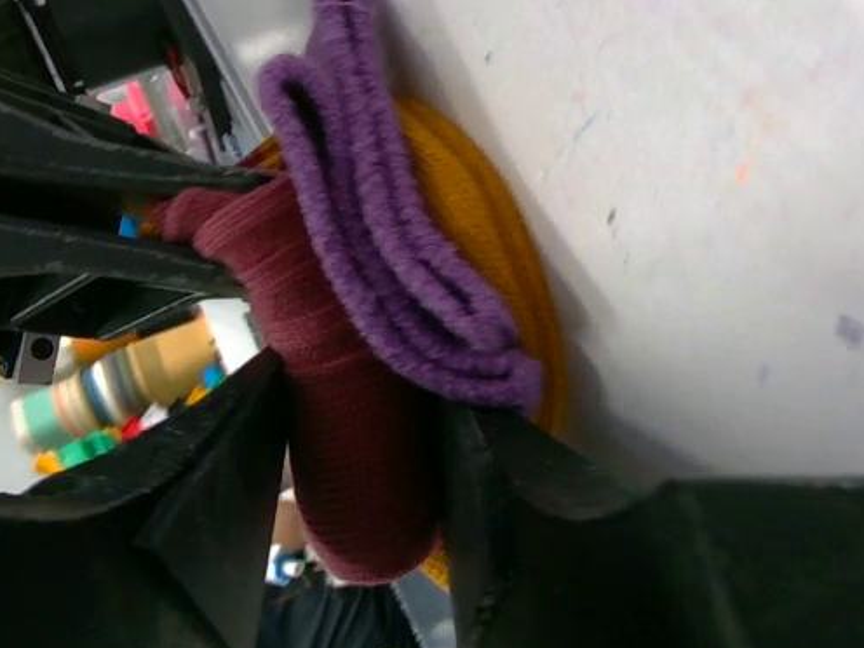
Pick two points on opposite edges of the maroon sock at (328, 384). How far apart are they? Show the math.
Real size ≈ 7.3 cm
Edges: (237, 196), (415, 564)
Size in the image = sqrt((415 - 237)^2 + (564 - 196)^2) = 409 px
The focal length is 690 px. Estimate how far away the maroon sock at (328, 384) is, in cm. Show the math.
Depth = focal length * real size / size in the image = 690 * 7.3 / 409 = 12.3 cm
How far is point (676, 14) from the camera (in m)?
0.061
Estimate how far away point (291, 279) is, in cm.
11.6
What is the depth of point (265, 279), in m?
0.118
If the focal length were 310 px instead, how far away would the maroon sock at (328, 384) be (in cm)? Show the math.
Depth = focal length * real size / size in the image = 310 * 7.3 / 409 = 5.5 cm
